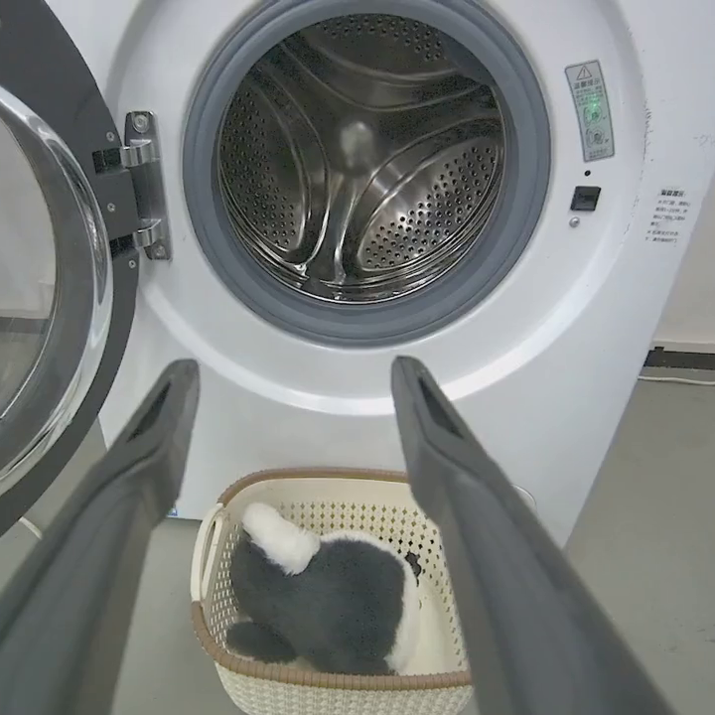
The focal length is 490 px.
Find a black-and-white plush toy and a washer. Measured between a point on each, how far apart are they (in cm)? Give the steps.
Black-and-white plush toy: at (322, 587), depth ≈ 49.3 cm
Washer: at (35, 197), depth ≈ 33.3 cm
Gap across the image ≈ 40.6 cm
Depth gap = 49.3 - 33.3 = 16.0 cm
Distance = sqrt(gap across the image^2 + depth gap^2) = sqrt(40.6^2 + 16.0^2) = 43.6 cm
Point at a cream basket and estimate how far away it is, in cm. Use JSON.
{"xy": [331, 500], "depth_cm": 59.6}
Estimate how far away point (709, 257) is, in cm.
94.2
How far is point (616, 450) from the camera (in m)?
0.838
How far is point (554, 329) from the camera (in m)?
0.484
